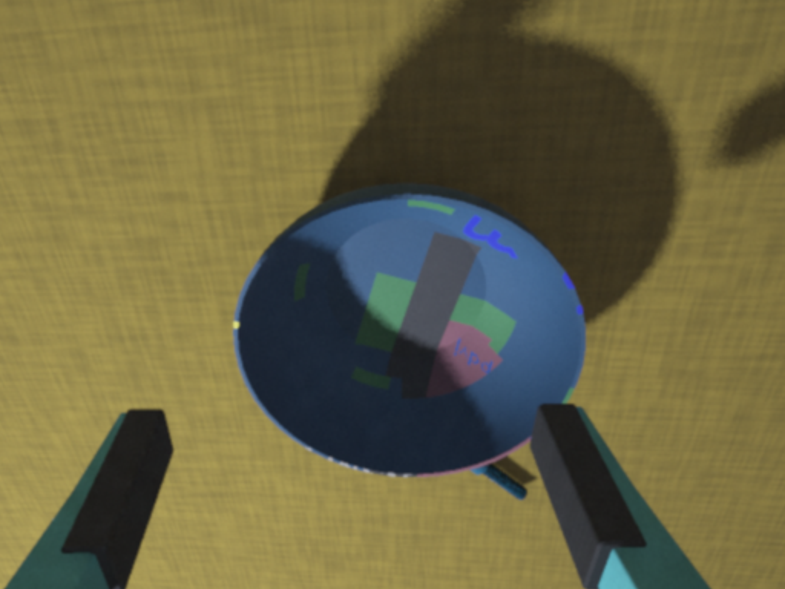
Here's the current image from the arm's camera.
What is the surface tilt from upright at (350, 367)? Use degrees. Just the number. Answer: 46
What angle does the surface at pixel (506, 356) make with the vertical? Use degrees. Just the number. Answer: 40
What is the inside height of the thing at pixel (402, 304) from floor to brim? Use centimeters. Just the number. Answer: 3.7
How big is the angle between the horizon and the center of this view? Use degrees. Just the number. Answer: 59
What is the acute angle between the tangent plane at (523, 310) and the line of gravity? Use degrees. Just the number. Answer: 42
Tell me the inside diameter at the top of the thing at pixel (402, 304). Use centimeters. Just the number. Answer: 9.8
